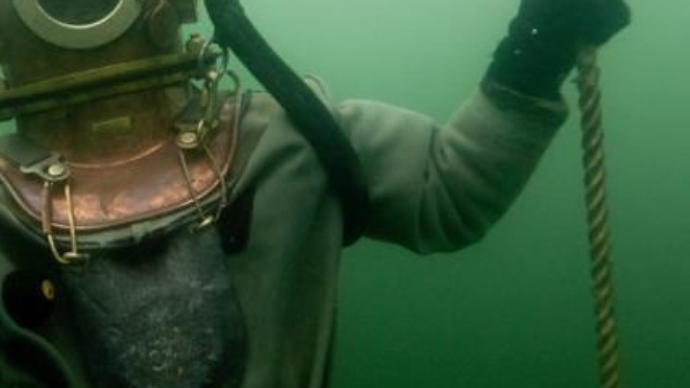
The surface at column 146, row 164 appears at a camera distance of 5.7 feet.
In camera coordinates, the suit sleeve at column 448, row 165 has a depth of 5.7 feet.
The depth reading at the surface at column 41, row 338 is 5.3 feet.
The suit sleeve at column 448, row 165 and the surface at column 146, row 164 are 1.5 feet apart.
